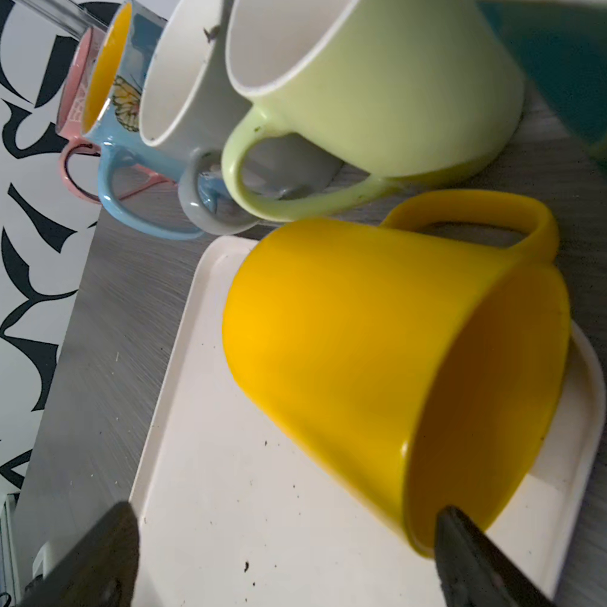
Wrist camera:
Operator: If the pink mug at pixel (87, 51) slid sideways at a constant speed, which way, right or left, would get it out of the photo later?
Robot: Right
Operator: If a robot used the yellow mug at pixel (396, 337)'s position as its estimate of where the pink mug at pixel (87, 51) is, which way would that estimate be off in the image, left or right?
Robot: Right
Operator: From the viewpoint of someone standing in front of the camera but facing toward the lens, on which side, left or right, does the white mug at pixel (191, 103) sit relative to the yellow mug at pixel (396, 337)?
Robot: Right
Operator: Which way should the white mug at pixel (191, 103) slide to reach the nearer side edge of the photo, left or right?
Robot: Left
